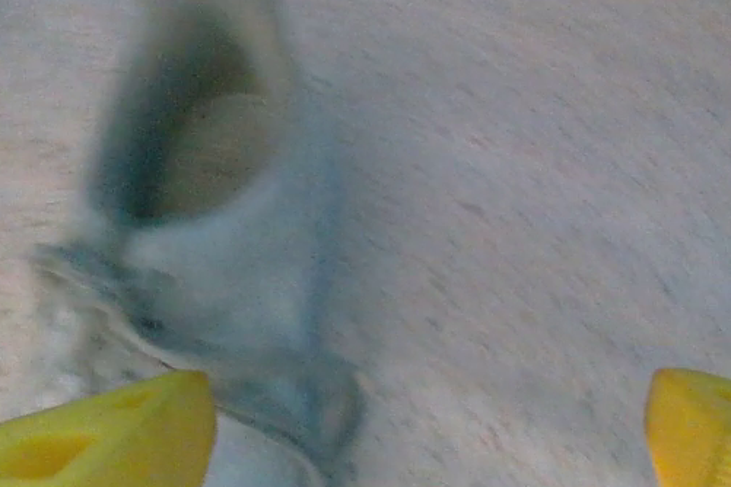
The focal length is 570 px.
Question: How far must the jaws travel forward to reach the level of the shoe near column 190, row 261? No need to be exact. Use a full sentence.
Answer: The along-axis distance from the fingertips to the shoe near column 190, row 261 works out to 3 inches.

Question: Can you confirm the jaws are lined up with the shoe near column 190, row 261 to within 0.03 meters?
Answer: No.

